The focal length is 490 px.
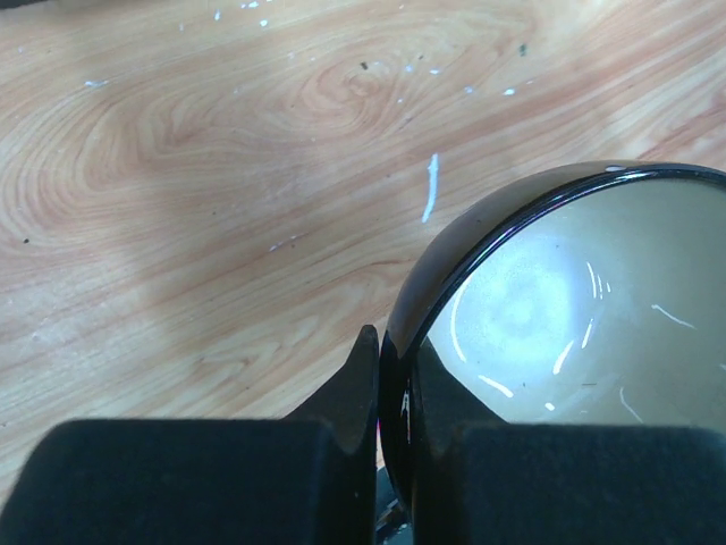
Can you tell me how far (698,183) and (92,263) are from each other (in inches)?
7.77

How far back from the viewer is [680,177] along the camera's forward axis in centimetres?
11.7

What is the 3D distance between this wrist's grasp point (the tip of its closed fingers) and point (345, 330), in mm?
79

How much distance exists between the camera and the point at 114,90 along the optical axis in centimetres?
18.5

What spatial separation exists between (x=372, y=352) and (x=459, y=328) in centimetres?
6.4

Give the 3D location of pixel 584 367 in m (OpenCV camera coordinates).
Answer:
(0.082, 0.035, 0.176)

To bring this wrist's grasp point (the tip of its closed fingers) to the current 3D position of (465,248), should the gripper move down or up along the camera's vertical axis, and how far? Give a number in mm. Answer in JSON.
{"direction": "up", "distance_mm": 25}

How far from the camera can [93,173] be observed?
0.183 meters

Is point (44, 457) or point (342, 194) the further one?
point (342, 194)

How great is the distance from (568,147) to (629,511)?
10.96 inches

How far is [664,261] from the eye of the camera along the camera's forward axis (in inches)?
5.90

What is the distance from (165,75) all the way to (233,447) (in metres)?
0.190

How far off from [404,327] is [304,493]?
0.249ft

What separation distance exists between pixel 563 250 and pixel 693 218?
4.3 cm

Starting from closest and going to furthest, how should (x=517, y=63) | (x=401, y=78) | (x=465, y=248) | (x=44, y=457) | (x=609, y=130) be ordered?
(x=44, y=457) → (x=465, y=248) → (x=401, y=78) → (x=517, y=63) → (x=609, y=130)

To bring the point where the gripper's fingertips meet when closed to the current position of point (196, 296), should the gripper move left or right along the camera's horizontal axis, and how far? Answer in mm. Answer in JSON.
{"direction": "left", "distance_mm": 76}

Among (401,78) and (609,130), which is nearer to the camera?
(401,78)

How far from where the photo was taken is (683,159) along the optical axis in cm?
31.6

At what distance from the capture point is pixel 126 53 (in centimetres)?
18.6

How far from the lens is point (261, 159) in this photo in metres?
0.207

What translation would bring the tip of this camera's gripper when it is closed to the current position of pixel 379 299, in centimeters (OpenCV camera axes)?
(-0.2, -0.7, 8.2)

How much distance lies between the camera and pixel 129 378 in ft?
0.628

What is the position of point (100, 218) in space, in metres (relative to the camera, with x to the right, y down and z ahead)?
(-0.095, -0.020, 0.185)

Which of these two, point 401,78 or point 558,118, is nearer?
point 401,78

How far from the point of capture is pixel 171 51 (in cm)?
19.1

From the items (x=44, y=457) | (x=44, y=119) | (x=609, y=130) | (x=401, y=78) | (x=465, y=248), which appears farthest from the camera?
(x=609, y=130)

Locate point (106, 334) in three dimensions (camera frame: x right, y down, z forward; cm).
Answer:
(-9.5, 2.3, 18.7)
